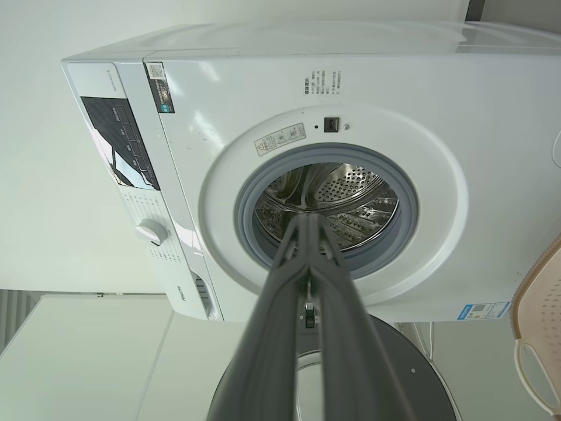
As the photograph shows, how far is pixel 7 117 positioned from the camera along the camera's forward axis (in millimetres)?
1105

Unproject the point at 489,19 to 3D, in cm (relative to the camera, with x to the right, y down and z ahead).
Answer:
(57.9, -53.3, 73.0)

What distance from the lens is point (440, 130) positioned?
396mm

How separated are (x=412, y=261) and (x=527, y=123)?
324 mm

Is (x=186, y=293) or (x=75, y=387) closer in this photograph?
(x=186, y=293)

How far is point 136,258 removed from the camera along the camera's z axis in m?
1.534

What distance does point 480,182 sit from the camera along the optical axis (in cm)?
44.3

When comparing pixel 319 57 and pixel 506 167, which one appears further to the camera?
pixel 506 167

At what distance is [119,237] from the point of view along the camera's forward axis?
1456 millimetres

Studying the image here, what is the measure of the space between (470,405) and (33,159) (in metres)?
1.858

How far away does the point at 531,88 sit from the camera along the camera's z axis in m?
0.351

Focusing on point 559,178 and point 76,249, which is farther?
point 76,249

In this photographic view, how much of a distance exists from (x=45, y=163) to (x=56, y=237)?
1.477 feet

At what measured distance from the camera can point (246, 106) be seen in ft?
1.305

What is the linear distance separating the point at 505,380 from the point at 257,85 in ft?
3.104

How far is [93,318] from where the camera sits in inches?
63.59

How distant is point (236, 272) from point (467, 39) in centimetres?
60.0

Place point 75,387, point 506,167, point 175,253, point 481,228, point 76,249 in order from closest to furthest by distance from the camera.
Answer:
point 506,167 < point 481,228 < point 175,253 < point 75,387 < point 76,249

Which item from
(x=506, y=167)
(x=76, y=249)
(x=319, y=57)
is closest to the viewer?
(x=319, y=57)

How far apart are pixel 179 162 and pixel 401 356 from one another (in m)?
0.560

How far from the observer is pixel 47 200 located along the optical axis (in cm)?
134.2

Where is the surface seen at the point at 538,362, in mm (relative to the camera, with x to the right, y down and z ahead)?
(433, 258, 437)

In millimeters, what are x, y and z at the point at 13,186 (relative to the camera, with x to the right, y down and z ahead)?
(-1163, -103, 1308)
